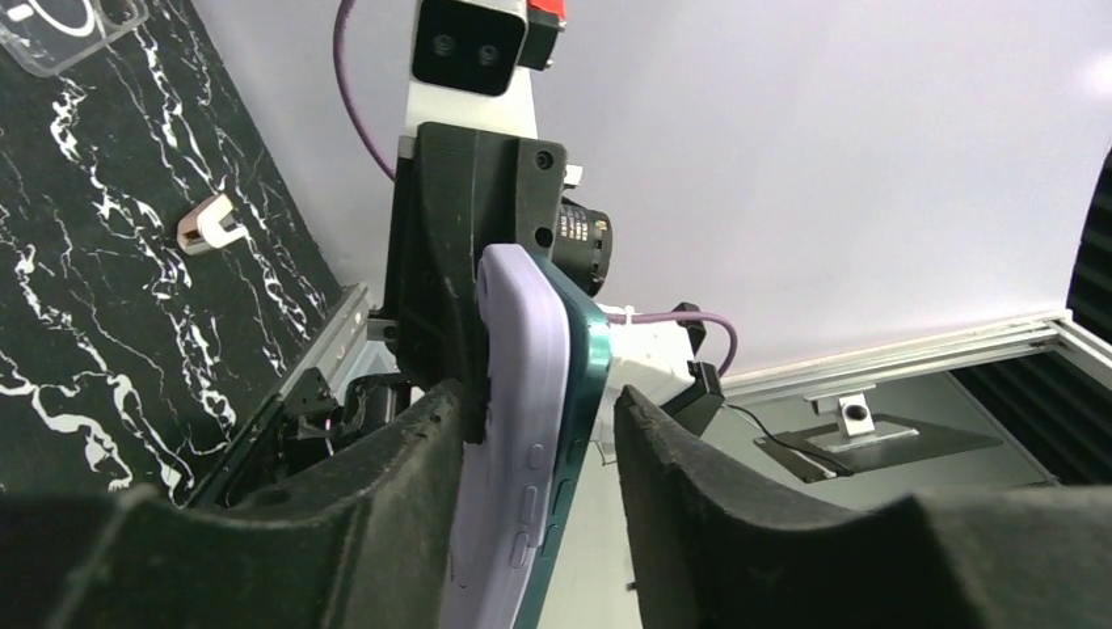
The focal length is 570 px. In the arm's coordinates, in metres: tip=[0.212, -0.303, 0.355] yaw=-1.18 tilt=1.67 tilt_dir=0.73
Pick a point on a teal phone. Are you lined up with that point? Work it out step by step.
Teal phone: pixel (589, 326)
Going straight down, the gripper lands: left of the image
Gap right in the image ≈ -0.009 m (measured in the arm's xy plane; from this camera angle, the point appears right of the landing spot)
Gap up in the image ≈ 0.009 m
Image right, in the arm's axes = (cos(yaw), sin(yaw)) = (cos(-1.18), sin(-1.18)) = (0.381, -0.925)
Image up, in the arm's axes = (-sin(yaw), cos(yaw)) = (0.925, 0.381)
Move = gap right × image right + gap up × image up = -0.009 × (0.381, -0.925) + 0.009 × (0.925, 0.381) = (0.005, 0.012) m
Target = tip + move = (0.212, -0.303) + (0.005, 0.012) = (0.217, -0.291) m
Length of the move = √(0.005² + 0.012²) = 0.013 m
Lined up (within 0.02 m)? 0.013 < 0.02, so yes
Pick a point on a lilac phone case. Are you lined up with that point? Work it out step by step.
Lilac phone case: pixel (512, 461)
Going straight down, the gripper lands: left of the image
Gap right in the image ≈ 0.013 m
Gap up in the image ≈ -0.012 m
Image right, in the arm's axes = (cos(yaw), sin(yaw)) = (cos(-1.18), sin(-1.18)) = (0.381, -0.925)
Image up, in the arm's axes = (-sin(yaw), cos(yaw)) = (0.925, 0.381)
Move = gap right × image right + gap up × image up = 0.013 × (0.381, -0.925) + (-0.012) × (0.925, 0.381) = (-0.006, -0.017) m
Target = tip + move = (0.212, -0.303) + (-0.006, -0.017) = (0.206, -0.320) m
Length of the move = √((-0.006)² + (-0.017)²) = 0.018 m
Lined up (within 0.02 m)? 0.018 < 0.02, so yes
